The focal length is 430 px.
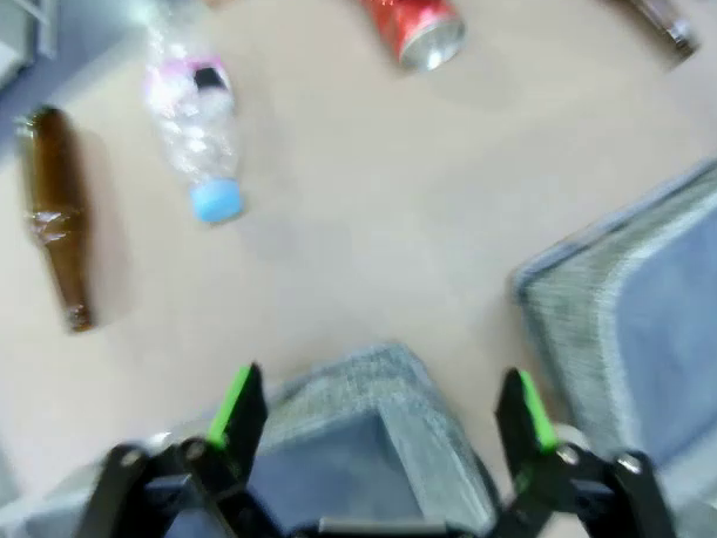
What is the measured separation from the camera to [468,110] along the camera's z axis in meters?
0.276

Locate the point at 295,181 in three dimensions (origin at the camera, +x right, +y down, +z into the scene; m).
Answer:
(-0.043, -0.061, 0.286)

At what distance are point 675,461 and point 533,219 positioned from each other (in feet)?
0.712

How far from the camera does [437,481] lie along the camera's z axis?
9.15 inches

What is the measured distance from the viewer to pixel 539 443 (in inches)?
3.91

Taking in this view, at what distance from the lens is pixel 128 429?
288 mm

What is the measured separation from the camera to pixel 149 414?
28.7cm

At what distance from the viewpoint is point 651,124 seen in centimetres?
25.9

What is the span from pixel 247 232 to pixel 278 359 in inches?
3.53

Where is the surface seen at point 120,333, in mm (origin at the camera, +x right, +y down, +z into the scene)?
(-186, 50, 294)

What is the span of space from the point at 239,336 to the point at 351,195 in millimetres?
123

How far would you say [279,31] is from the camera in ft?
0.977

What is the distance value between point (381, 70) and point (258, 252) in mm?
157

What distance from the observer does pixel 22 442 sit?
0.300 meters

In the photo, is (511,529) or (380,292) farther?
(380,292)

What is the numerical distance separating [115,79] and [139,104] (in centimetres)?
4.9

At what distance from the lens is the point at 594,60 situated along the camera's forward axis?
0.267 meters

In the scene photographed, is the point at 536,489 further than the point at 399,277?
No

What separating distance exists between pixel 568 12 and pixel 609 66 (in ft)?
0.185

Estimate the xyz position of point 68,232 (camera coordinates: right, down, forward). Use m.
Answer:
(-0.221, -0.029, 0.271)
